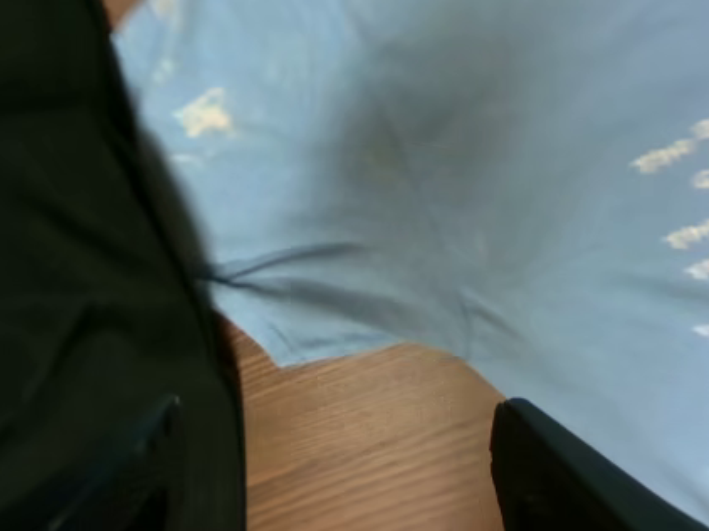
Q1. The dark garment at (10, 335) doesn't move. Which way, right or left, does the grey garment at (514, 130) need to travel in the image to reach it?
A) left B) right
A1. A)

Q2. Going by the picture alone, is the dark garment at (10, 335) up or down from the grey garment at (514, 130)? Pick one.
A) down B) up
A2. A)

